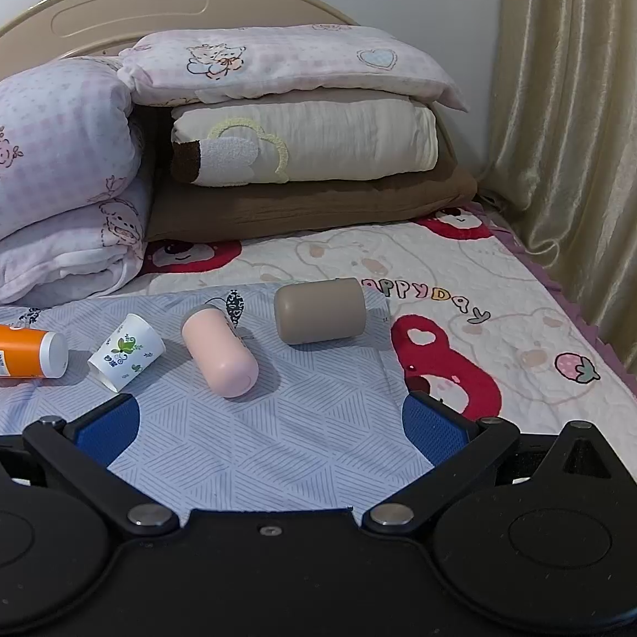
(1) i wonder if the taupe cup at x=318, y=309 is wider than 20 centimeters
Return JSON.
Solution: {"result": false}
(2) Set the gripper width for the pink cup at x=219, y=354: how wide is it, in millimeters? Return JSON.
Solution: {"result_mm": 59}
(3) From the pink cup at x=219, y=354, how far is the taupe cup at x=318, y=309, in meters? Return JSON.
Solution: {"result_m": 0.128}
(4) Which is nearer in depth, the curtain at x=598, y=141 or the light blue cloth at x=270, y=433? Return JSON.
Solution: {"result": "light blue cloth"}
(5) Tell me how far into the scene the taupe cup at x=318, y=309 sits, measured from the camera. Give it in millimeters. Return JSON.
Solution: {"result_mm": 480}
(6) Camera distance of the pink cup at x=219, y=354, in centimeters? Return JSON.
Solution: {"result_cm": 43.7}
